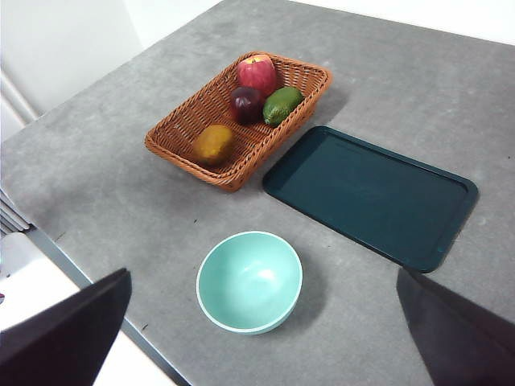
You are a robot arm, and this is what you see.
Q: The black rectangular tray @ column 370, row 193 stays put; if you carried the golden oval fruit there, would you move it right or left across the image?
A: right
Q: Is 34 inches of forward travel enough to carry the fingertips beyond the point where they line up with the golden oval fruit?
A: Yep
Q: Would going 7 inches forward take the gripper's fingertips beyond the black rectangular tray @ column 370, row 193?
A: Nope
